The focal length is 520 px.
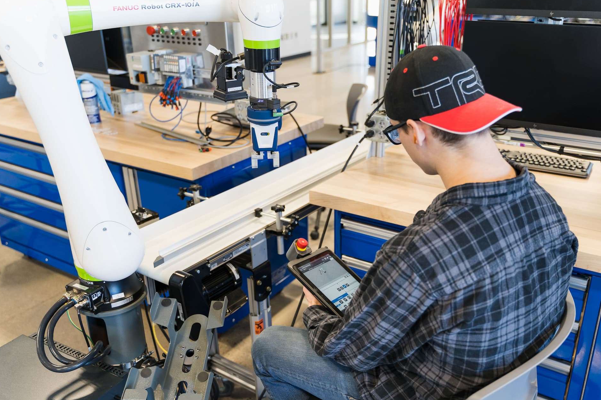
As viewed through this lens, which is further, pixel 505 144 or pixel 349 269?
pixel 505 144

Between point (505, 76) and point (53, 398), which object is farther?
point (505, 76)

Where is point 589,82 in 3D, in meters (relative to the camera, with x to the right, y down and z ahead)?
(0.90, -0.37, 1.63)

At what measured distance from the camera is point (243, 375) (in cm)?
200

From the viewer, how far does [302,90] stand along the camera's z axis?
6593 millimetres

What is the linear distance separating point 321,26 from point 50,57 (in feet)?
27.4

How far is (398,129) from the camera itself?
113cm

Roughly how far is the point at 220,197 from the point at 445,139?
36.9 inches

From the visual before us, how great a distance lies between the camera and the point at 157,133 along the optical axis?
98.1 inches

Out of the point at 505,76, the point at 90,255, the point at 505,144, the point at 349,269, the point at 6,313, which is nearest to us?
the point at 90,255

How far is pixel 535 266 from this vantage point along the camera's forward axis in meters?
1.03

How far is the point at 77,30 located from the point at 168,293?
70cm

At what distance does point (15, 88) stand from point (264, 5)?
9.79ft

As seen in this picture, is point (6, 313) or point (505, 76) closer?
point (505, 76)

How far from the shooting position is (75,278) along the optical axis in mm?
2889

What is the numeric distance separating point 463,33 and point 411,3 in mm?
246

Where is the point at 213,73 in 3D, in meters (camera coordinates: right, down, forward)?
(-0.24, -0.35, 1.42)

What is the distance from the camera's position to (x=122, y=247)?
1.26m

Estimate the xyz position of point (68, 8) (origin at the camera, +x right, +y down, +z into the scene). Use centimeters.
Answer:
(-50, -42, 112)

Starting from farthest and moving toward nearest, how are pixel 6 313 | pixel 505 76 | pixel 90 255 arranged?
pixel 6 313 > pixel 505 76 > pixel 90 255

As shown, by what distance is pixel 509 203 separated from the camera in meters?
1.02

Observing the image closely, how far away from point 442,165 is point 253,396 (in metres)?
1.41

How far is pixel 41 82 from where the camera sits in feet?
3.57
